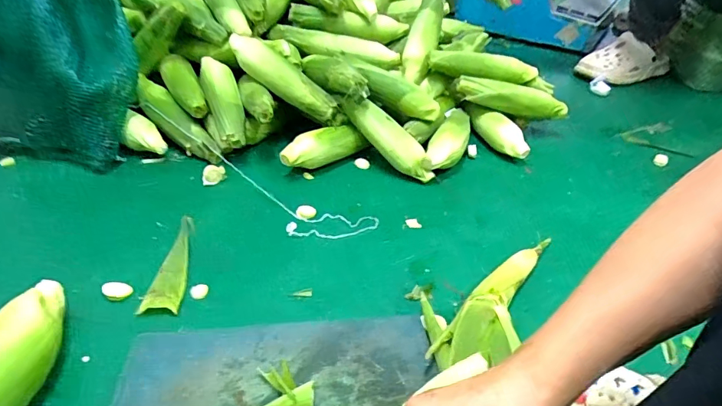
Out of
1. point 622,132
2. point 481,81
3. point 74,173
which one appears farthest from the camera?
point 622,132

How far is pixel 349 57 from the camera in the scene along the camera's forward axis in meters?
0.85

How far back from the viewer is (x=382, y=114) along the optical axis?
0.77 meters

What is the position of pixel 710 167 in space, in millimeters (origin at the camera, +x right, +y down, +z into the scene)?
(229, -23, 293)

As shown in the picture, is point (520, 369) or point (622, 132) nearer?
point (520, 369)

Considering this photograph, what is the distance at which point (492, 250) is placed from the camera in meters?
0.64

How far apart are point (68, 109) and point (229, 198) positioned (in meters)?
0.31

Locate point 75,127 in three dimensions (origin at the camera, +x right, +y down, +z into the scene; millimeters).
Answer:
(-473, -125, 741)

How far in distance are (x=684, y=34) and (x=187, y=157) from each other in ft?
4.10

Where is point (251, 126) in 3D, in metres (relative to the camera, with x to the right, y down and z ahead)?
(-0.199, -0.138, 0.807)

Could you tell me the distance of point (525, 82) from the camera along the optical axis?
0.92 metres

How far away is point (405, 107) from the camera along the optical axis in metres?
0.82

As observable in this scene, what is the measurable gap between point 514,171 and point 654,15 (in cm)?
70.5

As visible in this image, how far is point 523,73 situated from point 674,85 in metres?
0.55

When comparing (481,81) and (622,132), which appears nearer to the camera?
(481,81)

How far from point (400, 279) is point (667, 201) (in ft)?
1.09

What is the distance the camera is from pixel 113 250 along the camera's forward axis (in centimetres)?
59.9

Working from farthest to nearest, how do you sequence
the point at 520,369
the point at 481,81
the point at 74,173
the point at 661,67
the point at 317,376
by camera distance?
the point at 661,67 → the point at 481,81 → the point at 74,173 → the point at 317,376 → the point at 520,369

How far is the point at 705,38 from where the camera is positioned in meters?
1.14

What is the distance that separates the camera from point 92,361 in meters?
0.46

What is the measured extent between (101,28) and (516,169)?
0.76 metres

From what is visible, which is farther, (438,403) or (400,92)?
(400,92)

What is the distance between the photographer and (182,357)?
45.1 centimetres
